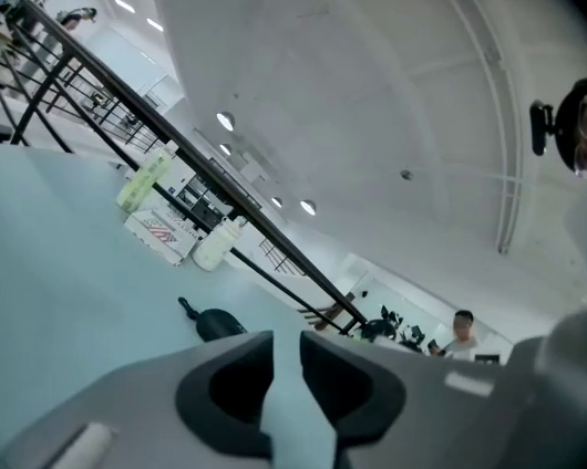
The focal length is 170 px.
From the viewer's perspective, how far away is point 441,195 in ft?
8.127

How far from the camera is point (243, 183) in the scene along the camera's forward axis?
23.334 ft

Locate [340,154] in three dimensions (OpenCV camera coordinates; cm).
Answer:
(106.5, -183.4, 358.9)

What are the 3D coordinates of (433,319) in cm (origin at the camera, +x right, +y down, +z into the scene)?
(365.2, 210.4, 326.5)

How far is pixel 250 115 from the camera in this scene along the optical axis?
4.207 m

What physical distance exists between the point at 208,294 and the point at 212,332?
0.170 m

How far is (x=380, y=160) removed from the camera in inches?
118.34

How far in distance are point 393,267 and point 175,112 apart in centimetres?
719.2

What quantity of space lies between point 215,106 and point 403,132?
5.293 meters

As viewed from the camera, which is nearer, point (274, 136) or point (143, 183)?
point (143, 183)

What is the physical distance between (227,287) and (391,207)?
4.120 meters

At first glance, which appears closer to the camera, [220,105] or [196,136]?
[220,105]

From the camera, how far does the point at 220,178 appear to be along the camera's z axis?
709 mm

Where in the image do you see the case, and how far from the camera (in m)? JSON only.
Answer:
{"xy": [218, 323], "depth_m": 0.250}

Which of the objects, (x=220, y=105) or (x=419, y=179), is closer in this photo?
(x=419, y=179)

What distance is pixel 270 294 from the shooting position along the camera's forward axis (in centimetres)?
84.3

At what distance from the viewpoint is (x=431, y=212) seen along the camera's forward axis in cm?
290.5

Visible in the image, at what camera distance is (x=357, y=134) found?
9.617 ft
